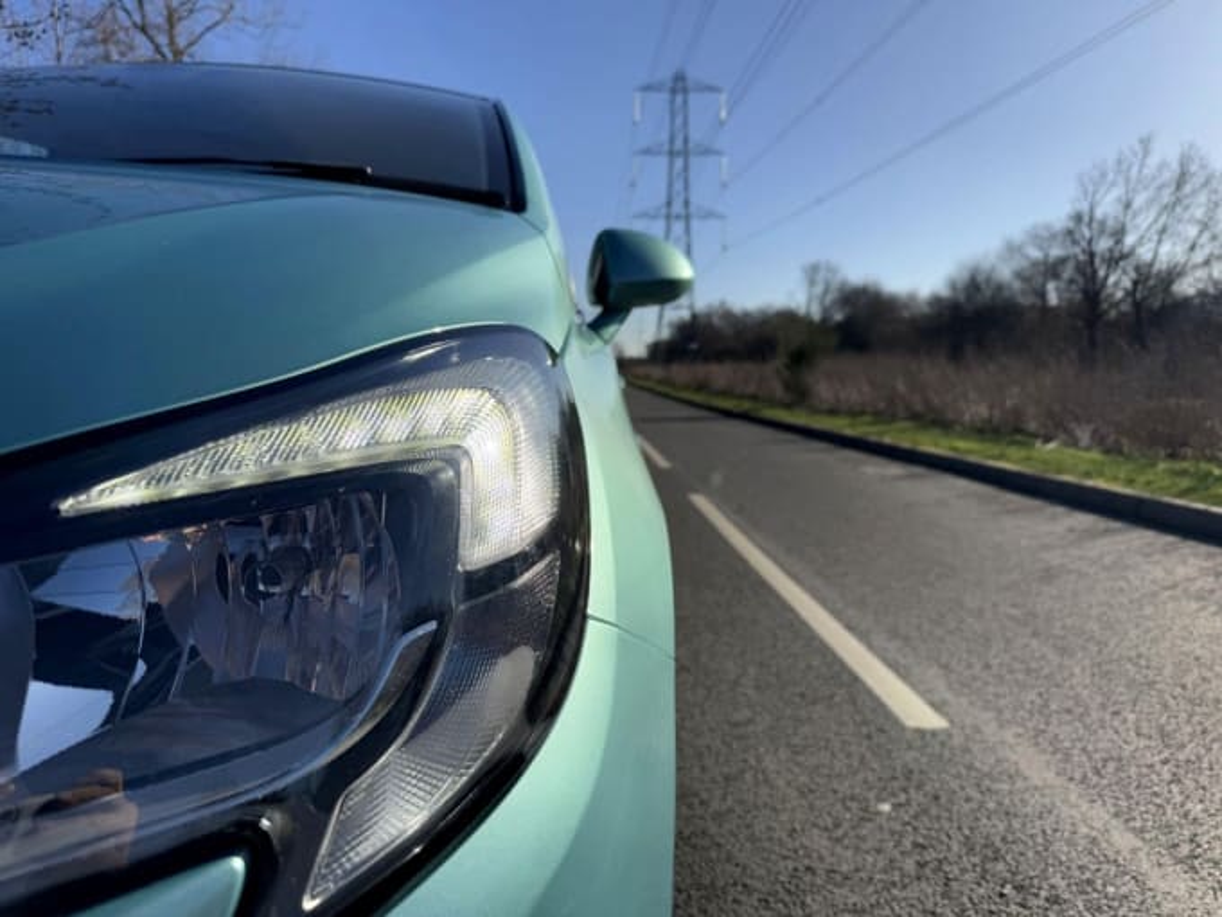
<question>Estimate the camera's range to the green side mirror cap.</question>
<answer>2.29 m.</answer>
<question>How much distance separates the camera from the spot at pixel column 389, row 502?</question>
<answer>1.24 m.</answer>
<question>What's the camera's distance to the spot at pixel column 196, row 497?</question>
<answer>1.20 m.</answer>
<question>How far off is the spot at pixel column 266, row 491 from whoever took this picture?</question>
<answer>1.22 m.</answer>
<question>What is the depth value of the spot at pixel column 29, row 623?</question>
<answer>1.17 m.</answer>
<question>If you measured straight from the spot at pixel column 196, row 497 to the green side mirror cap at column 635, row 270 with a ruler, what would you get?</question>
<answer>1.22 m.</answer>
